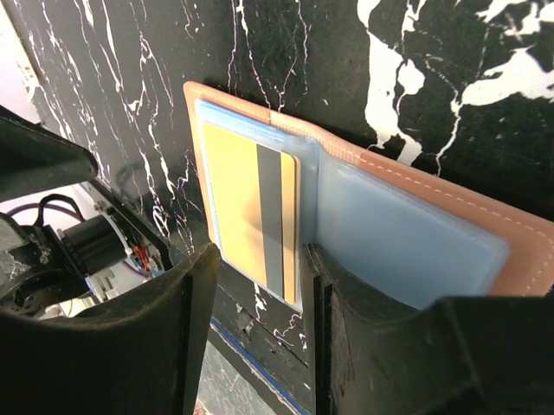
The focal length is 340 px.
The camera's distance to point <346, 182> comes out to 11.4 cm.
Measured from the camera, point <118, 113> sits behind point <313, 329> by 15.2 cm.
The camera is separated from point <280, 175> by 13.2 cm.
Point <79, 85> lies at a distance from point <118, 113> of about 7.8 cm.
Straight-line distance, point <228, 25> to point <346, 182>: 7.8 cm.
